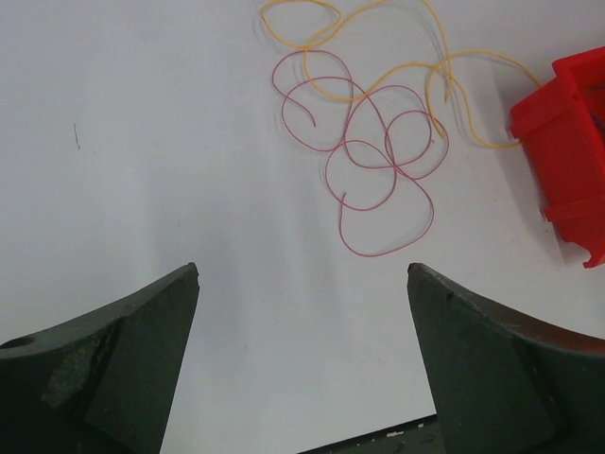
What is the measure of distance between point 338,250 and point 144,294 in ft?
0.80

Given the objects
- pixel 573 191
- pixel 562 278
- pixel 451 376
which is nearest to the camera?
pixel 451 376

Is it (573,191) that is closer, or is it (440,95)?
(573,191)

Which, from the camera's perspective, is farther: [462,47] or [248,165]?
[462,47]

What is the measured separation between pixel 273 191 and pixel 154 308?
0.24m

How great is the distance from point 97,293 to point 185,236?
0.287 feet

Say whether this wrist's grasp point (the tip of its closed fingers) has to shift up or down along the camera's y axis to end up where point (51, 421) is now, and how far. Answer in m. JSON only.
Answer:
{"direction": "down", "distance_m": 0.017}

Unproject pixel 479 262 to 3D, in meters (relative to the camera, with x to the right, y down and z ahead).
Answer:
(0.168, 0.031, 0.355)

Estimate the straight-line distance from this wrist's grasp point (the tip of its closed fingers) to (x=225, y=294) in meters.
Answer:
0.19

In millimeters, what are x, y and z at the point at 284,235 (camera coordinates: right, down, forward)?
(-20, 5, 339)

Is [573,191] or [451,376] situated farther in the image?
[573,191]

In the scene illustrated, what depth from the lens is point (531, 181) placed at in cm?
37.3

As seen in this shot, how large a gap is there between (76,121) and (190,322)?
0.947 feet

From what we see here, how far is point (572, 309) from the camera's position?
1.172 ft

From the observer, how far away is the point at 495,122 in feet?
1.24

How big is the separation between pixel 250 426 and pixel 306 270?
140 millimetres

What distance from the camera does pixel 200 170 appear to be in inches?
13.39

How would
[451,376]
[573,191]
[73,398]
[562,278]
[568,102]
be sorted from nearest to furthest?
[73,398]
[451,376]
[568,102]
[573,191]
[562,278]

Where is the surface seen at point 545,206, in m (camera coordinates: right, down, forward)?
(0.243, -0.024, 0.370)

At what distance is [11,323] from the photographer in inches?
11.98

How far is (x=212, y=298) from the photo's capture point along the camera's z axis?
1.064 ft

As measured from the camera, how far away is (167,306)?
0.12 meters

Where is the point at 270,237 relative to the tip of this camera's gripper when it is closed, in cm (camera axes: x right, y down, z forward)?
(-3.0, -1.0, 18.8)

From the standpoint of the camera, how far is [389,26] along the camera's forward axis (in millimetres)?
382

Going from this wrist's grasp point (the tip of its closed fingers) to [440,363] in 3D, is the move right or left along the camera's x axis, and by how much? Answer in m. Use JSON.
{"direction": "right", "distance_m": 0.044}

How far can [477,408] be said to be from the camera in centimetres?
9.1

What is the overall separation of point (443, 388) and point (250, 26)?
37.0 centimetres
